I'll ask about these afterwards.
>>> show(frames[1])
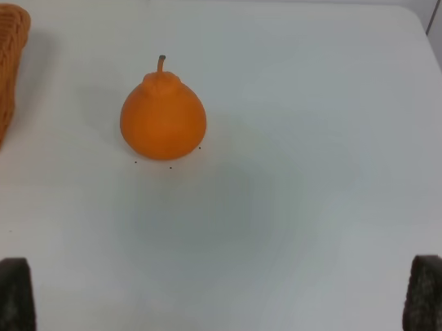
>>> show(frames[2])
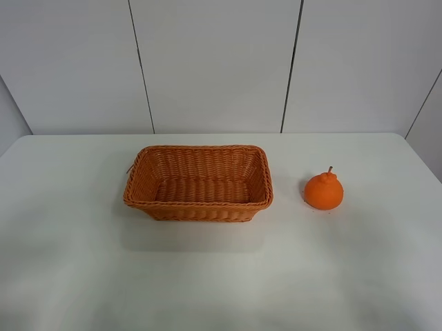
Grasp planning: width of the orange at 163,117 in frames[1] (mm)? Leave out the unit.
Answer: 79
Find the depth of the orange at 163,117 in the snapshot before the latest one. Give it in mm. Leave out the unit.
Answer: 455
